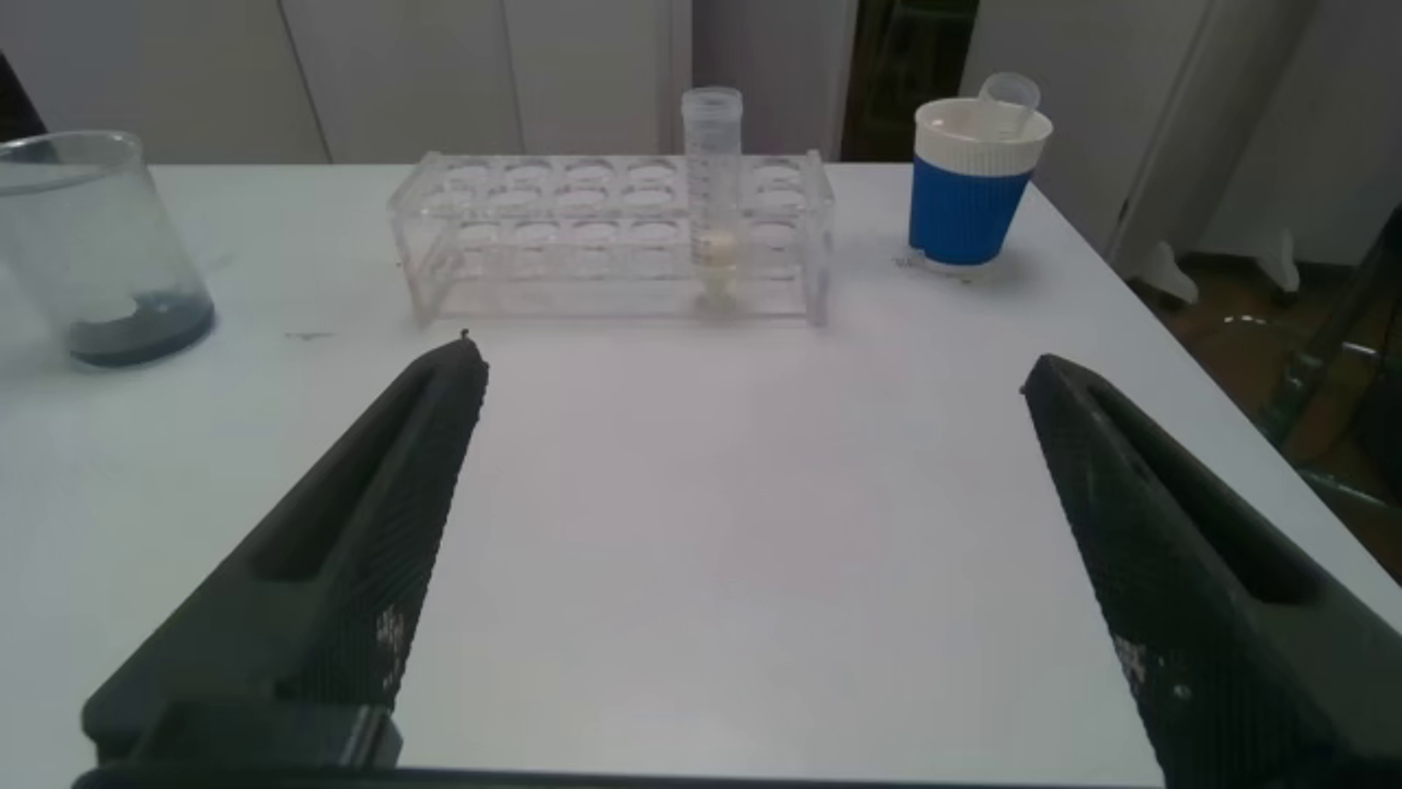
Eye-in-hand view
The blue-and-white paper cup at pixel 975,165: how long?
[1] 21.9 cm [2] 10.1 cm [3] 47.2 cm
2
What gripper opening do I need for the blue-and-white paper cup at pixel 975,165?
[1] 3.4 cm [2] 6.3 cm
2
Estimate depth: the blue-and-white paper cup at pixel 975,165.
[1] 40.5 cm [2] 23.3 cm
1
